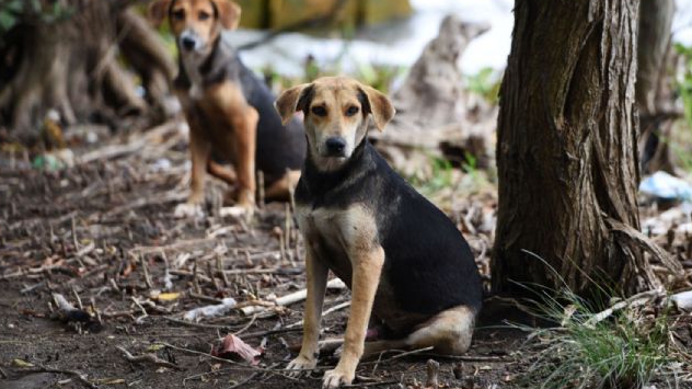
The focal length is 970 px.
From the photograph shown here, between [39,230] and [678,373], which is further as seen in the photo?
[39,230]

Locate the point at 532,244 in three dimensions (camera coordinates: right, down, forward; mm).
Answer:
(946, 255, 4930)

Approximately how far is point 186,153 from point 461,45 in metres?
2.98

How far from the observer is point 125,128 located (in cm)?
1064

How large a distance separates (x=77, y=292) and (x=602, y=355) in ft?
10.4

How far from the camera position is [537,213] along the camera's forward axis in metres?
4.87

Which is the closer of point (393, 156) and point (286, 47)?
point (393, 156)

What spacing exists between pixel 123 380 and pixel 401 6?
13.8m

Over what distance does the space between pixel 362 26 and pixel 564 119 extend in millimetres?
12454

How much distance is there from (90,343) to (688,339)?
2914 millimetres

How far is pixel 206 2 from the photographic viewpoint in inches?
291

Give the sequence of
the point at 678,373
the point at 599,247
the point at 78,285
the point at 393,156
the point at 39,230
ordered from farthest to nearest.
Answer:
the point at 393,156, the point at 39,230, the point at 78,285, the point at 599,247, the point at 678,373

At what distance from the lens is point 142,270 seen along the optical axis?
6.07 metres

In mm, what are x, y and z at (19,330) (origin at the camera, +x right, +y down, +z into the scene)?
(-1734, 720, 5147)

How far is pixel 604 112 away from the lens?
4.71 m

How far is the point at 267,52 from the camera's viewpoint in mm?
14458

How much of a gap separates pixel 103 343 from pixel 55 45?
6307mm

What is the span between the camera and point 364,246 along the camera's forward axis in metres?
4.32

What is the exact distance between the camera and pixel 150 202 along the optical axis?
308 inches

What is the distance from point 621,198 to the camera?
16.0 feet

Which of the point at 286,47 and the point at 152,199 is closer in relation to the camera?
the point at 152,199

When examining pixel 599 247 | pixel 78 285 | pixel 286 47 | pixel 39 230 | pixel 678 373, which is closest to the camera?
pixel 678 373

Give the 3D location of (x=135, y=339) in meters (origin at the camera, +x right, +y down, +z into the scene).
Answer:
(-1.08, 0.74, 4.99)
